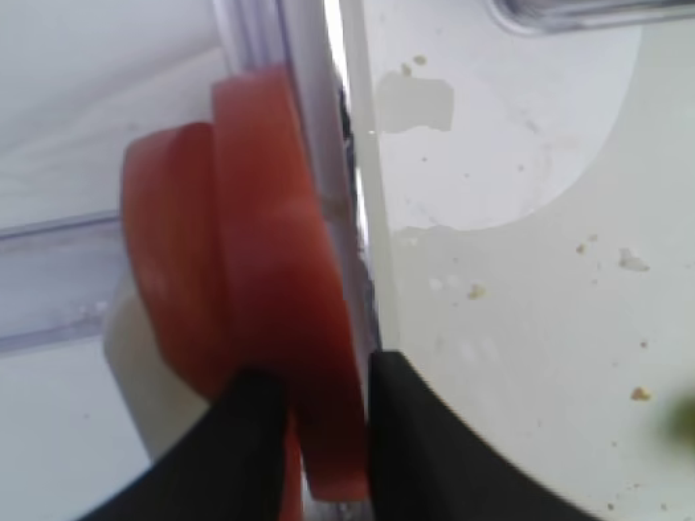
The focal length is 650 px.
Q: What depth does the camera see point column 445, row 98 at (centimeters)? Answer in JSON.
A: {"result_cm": 15.9}
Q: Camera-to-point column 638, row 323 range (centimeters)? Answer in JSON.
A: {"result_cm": 19.6}
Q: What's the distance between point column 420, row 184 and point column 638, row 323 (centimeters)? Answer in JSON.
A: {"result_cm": 8.2}
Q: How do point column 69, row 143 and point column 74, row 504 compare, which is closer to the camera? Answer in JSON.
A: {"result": "point column 69, row 143"}
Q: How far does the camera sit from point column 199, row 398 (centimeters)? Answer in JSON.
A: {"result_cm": 11.4}
